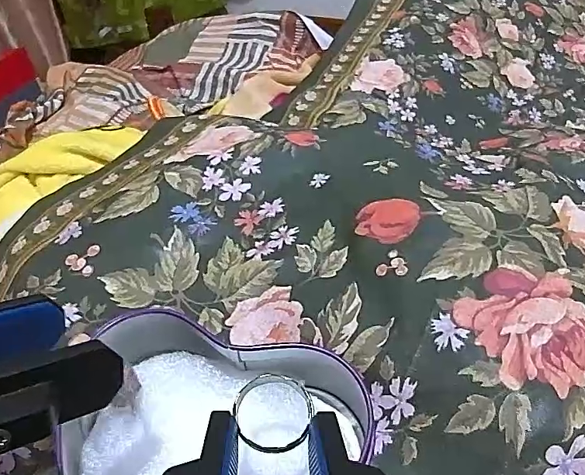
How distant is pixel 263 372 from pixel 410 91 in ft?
1.21

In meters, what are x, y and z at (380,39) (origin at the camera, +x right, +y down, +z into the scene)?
(0.096, -0.216, 0.484)

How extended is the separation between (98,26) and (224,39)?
2.409ft

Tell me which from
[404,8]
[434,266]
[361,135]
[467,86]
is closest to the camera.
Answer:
[434,266]

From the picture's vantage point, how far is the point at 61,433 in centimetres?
12.0

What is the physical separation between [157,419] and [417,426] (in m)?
0.09

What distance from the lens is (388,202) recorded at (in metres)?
0.21

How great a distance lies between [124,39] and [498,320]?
1542 mm

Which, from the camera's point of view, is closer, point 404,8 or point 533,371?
point 533,371

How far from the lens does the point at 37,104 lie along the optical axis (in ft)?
2.53

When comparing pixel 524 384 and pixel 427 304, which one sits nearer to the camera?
pixel 524 384

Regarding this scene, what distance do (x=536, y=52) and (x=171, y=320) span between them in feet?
1.79

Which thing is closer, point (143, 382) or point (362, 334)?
point (143, 382)

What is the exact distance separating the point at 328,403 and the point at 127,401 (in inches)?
2.54

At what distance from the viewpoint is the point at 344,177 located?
0.24m

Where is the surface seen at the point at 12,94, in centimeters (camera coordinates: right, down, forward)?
(-63.9, -35.8, 95.2)

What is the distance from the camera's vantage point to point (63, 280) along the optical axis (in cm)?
21.4

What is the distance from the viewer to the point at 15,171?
0.39 metres

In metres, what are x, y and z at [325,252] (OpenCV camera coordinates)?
(0.014, 0.007, 0.210)

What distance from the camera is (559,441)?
130mm

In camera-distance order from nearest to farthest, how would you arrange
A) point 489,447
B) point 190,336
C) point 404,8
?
point 489,447 → point 190,336 → point 404,8

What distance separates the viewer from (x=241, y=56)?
0.92 metres

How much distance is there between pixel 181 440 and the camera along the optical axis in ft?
0.43
